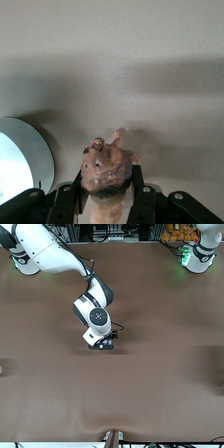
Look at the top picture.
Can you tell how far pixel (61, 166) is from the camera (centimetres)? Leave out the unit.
21.4
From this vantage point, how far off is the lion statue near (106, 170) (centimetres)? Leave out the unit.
11.0
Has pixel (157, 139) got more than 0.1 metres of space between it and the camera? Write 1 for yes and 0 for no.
1
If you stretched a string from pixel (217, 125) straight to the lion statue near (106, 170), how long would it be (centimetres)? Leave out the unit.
11.3
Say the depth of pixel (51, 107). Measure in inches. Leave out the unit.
8.1
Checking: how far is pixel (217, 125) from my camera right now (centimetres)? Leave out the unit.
15.9
